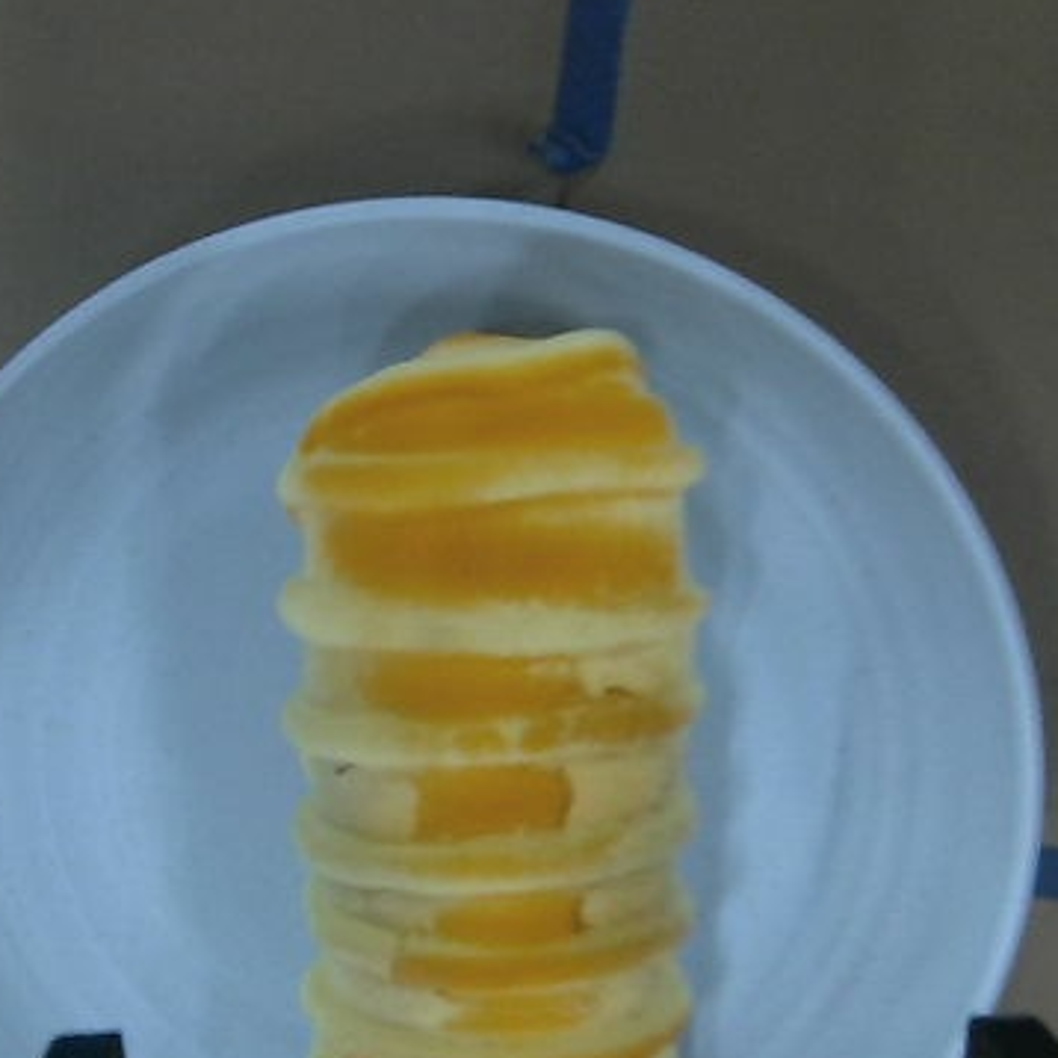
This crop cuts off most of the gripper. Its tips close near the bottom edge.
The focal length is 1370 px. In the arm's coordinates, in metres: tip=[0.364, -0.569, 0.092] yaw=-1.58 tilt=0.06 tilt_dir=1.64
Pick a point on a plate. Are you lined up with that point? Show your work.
Plate: at (69, 787)
Spot straight below the gripper: (534, 911)
Error right in the image ≈ -0.084 m
Error up in the image ≈ 0.007 m
Image right, in the arm's axes = (cos(yaw), sin(yaw)) = (cos(-1.58), sin(-1.58)) = (-0.009, -1.000)
Image up, in the arm's axes = (-sin(yaw), cos(yaw)) = (1.000, -0.009)
Move = error right × image right + error up × image up = -0.084 × (-0.009, -1.000) + 0.007 × (1.000, -0.009) = (0.008, 0.084) m
New position = tip + move = (0.364, -0.569) + (0.008, 0.084) = (0.372, -0.485) m
Length of the move = √(0.008² + 0.084²) = 0.084 m
Lined up (within 0.02 m)? 0.084 ≥ 0.02, so no
